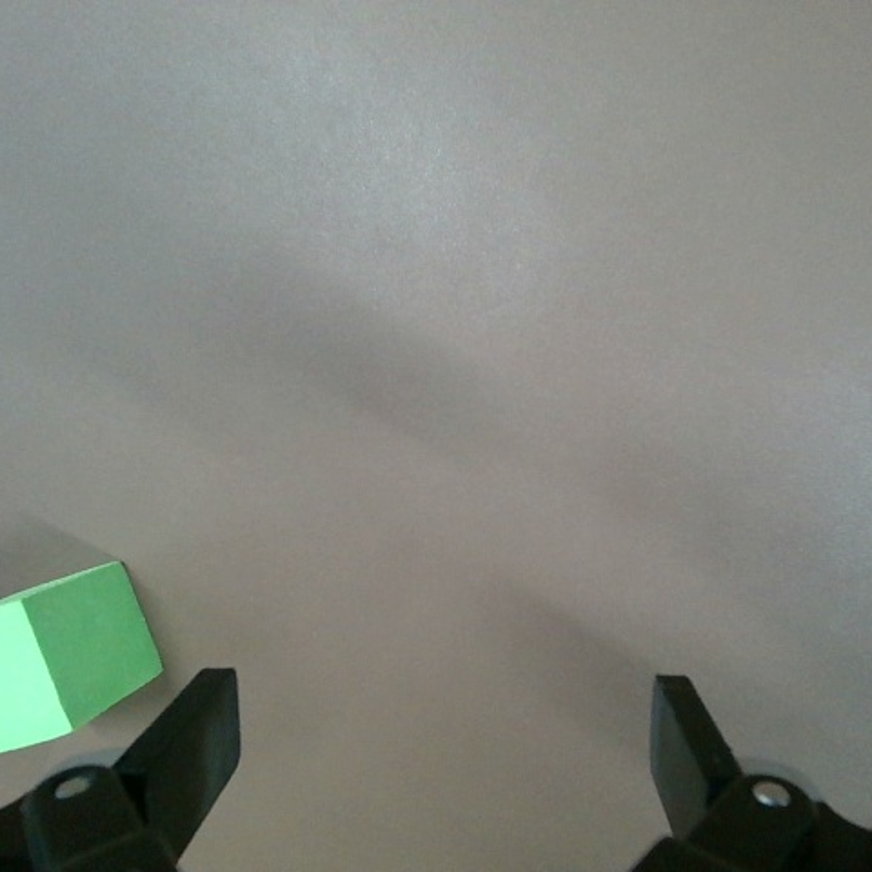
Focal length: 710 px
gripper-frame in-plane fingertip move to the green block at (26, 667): 0.180 metres left and 0.040 metres down.
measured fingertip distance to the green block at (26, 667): 0.219 metres.
